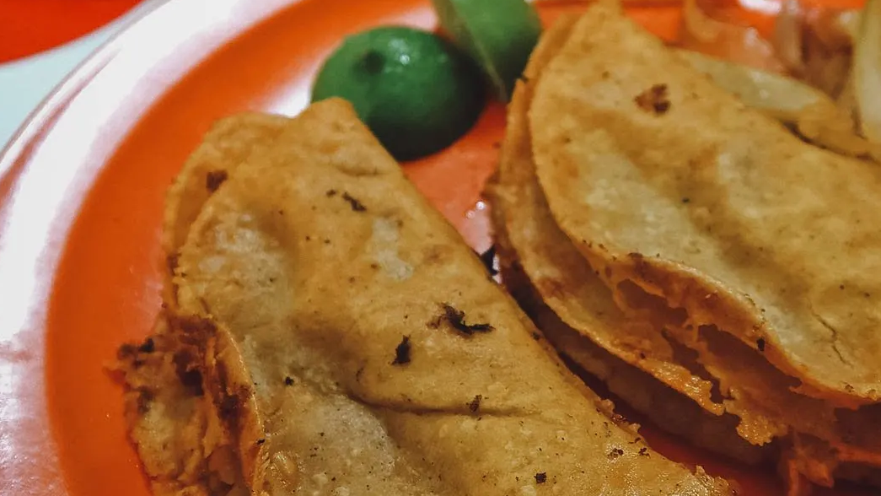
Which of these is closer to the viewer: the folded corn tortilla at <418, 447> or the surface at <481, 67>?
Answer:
folded corn tortilla at <418, 447>
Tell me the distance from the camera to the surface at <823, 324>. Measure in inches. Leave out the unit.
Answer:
10.6
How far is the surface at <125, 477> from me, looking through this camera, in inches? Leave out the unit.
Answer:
10.2
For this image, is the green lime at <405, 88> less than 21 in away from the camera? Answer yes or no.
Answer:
Yes.
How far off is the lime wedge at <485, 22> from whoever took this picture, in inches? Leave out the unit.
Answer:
13.5
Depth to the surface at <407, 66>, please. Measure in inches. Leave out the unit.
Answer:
13.2
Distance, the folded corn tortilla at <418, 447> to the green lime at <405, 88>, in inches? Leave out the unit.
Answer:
4.3
